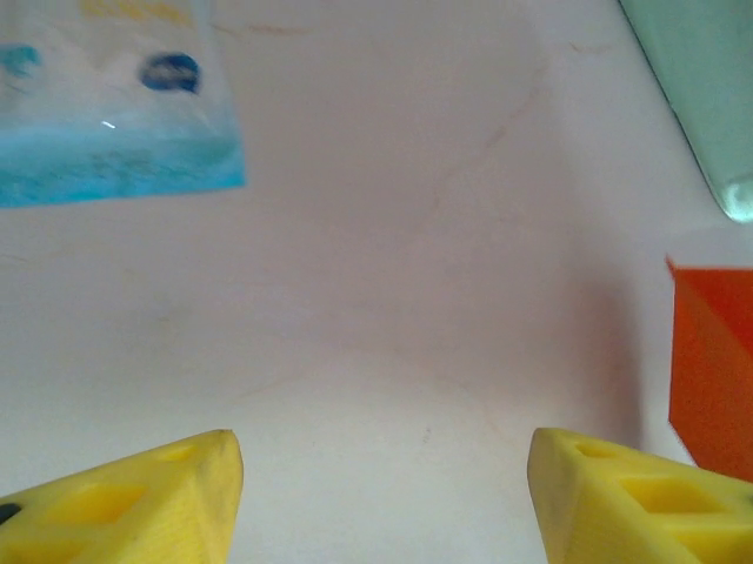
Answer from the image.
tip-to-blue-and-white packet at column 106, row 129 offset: left 107 mm, up 48 mm, forward 115 mm
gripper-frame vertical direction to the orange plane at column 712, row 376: down
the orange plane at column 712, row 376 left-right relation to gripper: right
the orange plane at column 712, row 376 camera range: 237 mm
